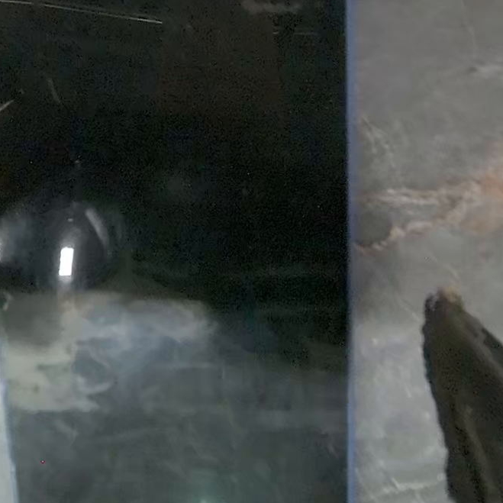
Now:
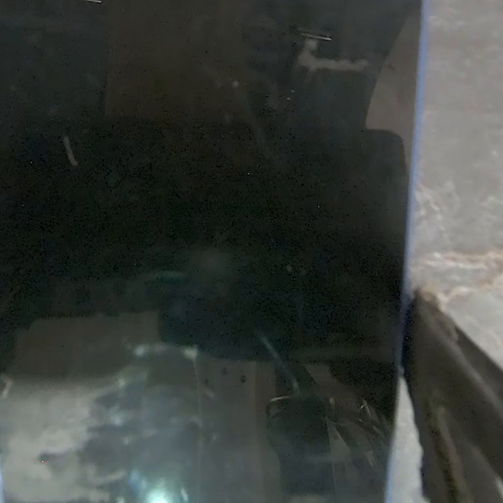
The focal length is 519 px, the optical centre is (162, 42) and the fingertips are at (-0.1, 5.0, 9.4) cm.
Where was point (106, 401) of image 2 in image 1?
[91, 316]
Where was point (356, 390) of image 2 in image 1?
[313, 309]
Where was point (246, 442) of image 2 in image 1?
[216, 356]
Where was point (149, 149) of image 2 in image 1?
[120, 89]
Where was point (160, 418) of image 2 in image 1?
[139, 333]
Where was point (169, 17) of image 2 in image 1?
out of view
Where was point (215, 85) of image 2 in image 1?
[172, 30]
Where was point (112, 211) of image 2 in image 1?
[91, 143]
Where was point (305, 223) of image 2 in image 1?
[256, 150]
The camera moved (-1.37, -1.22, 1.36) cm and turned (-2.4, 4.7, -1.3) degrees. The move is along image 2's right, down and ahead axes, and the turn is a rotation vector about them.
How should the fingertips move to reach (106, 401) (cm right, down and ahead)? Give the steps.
Match in image 1: (91, 316)
Lens distortion: small
Without the rotation = (91, 316) rotated by (2.4, -4.7, 1.3) degrees = (43, 291)
Shift in y = 291 - 401 = -110 px
Pixels from centre = 291 - 42 = 249 px
Depth = (focal length × move down - pixels from centre × move ahead) / shift = (519 × (-1.22) - 249 × 1.36) / (-110) = (-633.18 - 338.64) / (-110) = -971.82 / (-110) = 8.8 cm
Right of the camera ≈ -1.0 cm
Down from the camera ≈ 5.7 cm
Offset = (right, down, depth) - fingertips = (-1.0, 5.7, 8.8) - (-0.1, 5.0, 9.4) = (-0.9, 0.7, -0.6) cm
Between the fingers? yes
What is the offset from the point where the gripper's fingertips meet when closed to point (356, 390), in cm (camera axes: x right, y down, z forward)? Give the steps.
Match in image 1: (313, 309)
Lens distortion: small
Without the rotation = (313, 309) rotated by (2.4, -4.7, 1.3) degrees = (260, 280)
Shift in y = 280 - 390 = -110 px
Pixels from centre = 280 - 42 = 238 px
Depth = (focal length × move down - pixels from centre × move ahead) / shift = (519 × (-1.22) - 238 × 1.36) / (-110) = (-633.18 - 323.68) / (-110) = -956.86 / (-110) = 8.7 cm
Right of the camera ≈ 3.2 cm
Down from the camera ≈ 5.5 cm
Offset = (right, down, depth) - fingertips = (3.2, 5.5, 8.7) - (-0.1, 5.0, 9.4) = (3.3, 0.5, -0.7) cm
Between the fingers? maybe
